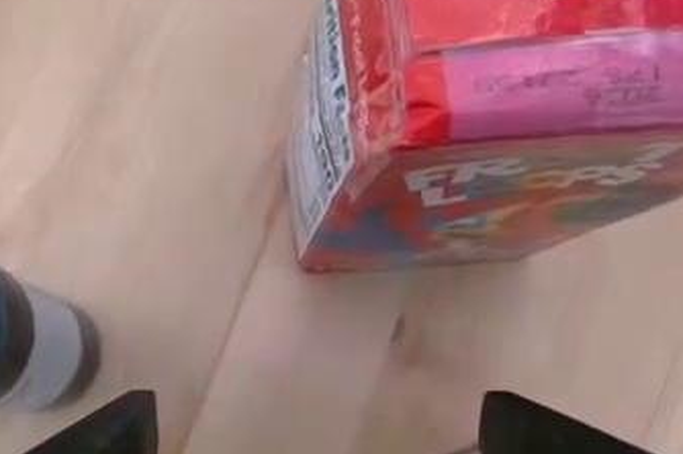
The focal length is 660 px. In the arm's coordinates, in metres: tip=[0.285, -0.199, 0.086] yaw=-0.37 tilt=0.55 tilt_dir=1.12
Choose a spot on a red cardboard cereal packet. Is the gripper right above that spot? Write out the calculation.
Red cardboard cereal packet: pixel (585, 78)
Spot straight below the gripper: (283, 434)
Error right in the image: about 0.031 m
Error up in the image: about 0.043 m
Image right, in the arm's axes = (cos(yaw), sin(yaw)) = (cos(-0.37), sin(-0.37)) = (0.932, -0.362)
Image up, in the arm's axes = (-sin(yaw), cos(yaw)) = (0.362, 0.932)
Move = error right * image right + error up * image up = 0.031 * (0.932, -0.362) + 0.043 * (0.362, 0.932) = (0.044, 0.029) m
New position = tip + move = (0.285, -0.199) + (0.044, 0.029) = (0.329, -0.170) m
Length of the move = sqrt(0.044^2 + 0.029^2) = 0.053 m
Lined up (within 0.02 m)? 0.053 >= 0.02, so no
